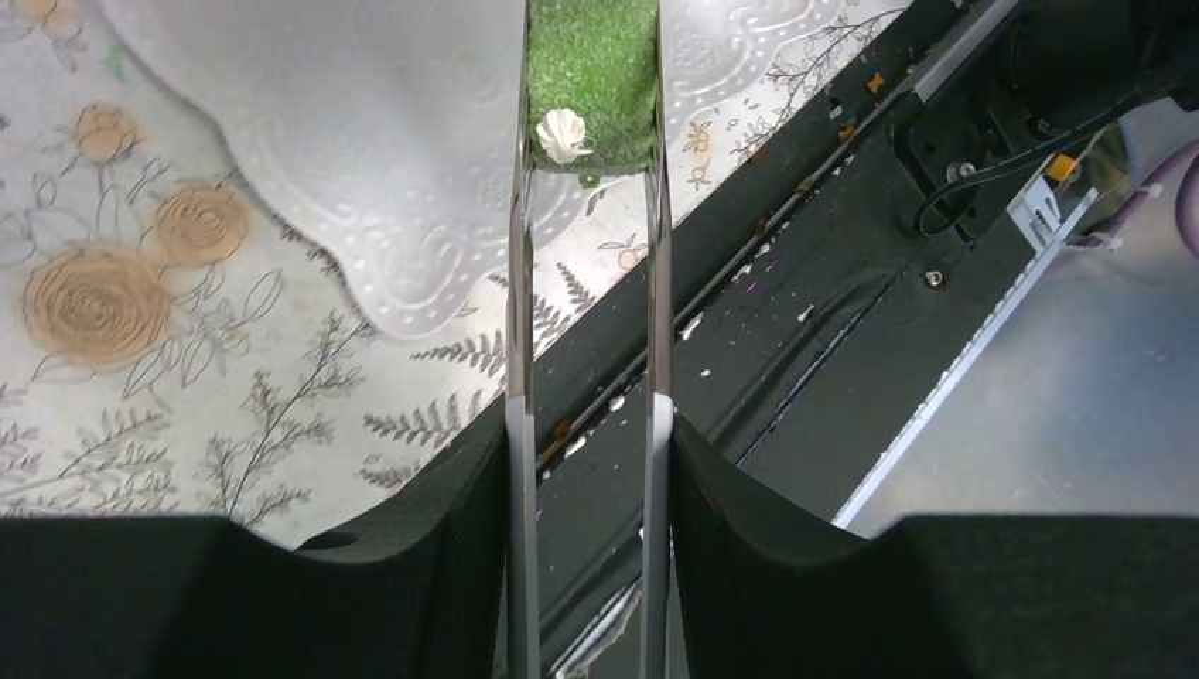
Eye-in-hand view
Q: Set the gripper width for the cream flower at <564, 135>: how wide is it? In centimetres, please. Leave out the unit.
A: 1.4
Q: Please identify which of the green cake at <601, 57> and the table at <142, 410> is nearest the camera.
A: green cake
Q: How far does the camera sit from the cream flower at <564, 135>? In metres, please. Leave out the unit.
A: 0.165
